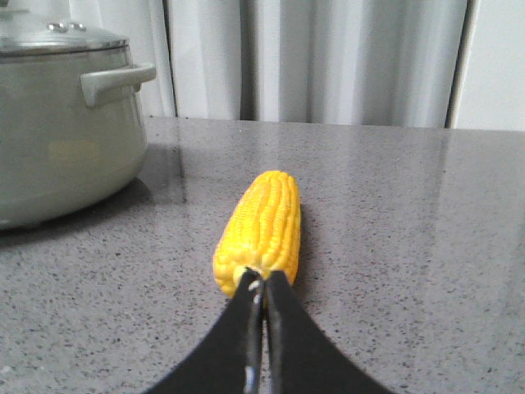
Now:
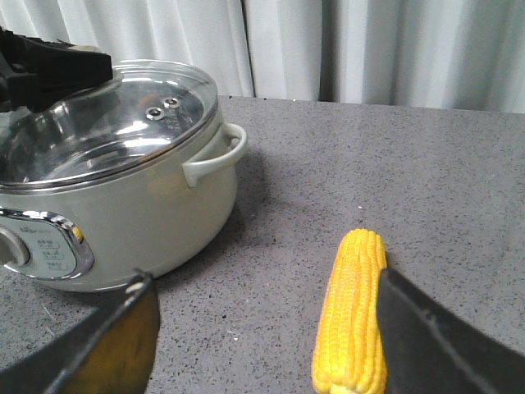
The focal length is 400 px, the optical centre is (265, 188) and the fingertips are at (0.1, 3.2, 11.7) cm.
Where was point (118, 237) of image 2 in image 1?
out of view
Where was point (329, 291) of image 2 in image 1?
[238, 205]
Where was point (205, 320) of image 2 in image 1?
[94, 258]
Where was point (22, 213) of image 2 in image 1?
out of view
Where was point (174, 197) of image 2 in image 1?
[67, 112]
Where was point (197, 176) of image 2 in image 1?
[95, 90]
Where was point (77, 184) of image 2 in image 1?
out of view
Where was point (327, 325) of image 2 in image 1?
[232, 221]
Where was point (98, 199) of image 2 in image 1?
out of view
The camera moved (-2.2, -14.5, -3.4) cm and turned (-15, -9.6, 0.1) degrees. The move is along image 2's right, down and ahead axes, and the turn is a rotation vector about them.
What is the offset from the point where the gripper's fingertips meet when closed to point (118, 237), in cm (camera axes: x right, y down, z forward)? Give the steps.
In image 1: out of view, so can't triangulate
Estimated depth ≈ 32.6 cm
Right of the camera = (x − centre x) × depth / focal length = (118 − 265) × 32.6 / 400 = -12.0 cm
Down from the camera = (y − centre y) × depth / focal length = (237 − 188) × 32.6 / 400 = 4.0 cm
Offset = (right, down, depth) − fingertips = (-12.0, 4.0, 32.6) − (0.1, 3.2, 11.7) = (-12.1, 0.8, 20.9) cm
Is that point where the fingertips would close? no
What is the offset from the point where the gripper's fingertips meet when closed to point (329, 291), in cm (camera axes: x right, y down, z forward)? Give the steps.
In image 1: (238, 205)
Lens distortion: small
Without the rotation = (238, 205) rotated by (15, 9.6, -0.1) degrees = (306, 98)
Parallax in y = 98 − 291 = -193 px
Pixels from centre = 98 − 188 = -90 px
Depth = (focal length × move down − pixels from centre × move ahead) / parallax = (400 × (-14.5) − (-90) × (-3.4)) / (-193) = (-5800 − 306) / (-193) = -6106 / (-193) = 31.6 cm
Right of the camera = (x − centre x) × depth / focal length = (329 − 265) × 31.6 / 400 = 5.1 cm
Down from the camera = (y − centre y) × depth / focal length = (291 − 188) × 31.6 / 400 = 8.1 cm
Offset = (right, down, depth) − fingertips = (5.1, 8.1, 31.6) − (0.1, 3.2, 11.7) = (5.0, 4.9, 19.9) cm
Is that point where the fingertips would close? no
